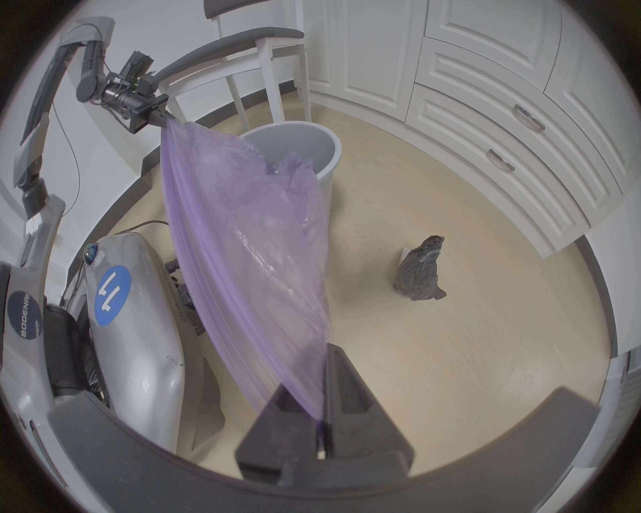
For this image, determine the depth of point (362, 286).
397 millimetres from the camera.

Which is nearer to us in this shot, point (455, 156) or point (466, 348)?
Looks like point (466, 348).

Please tell me the depth of point (368, 177) as seen from the camera.
546 millimetres.

Are the camera and point (389, 240) separated by more than 1000 millimetres? Write 1 for yes and 0 for no.
0

Camera distance of point (430, 297)?
299 millimetres.

In this picture, how far from the camera is point (463, 351)?
Roughly 310 millimetres from the viewpoint.

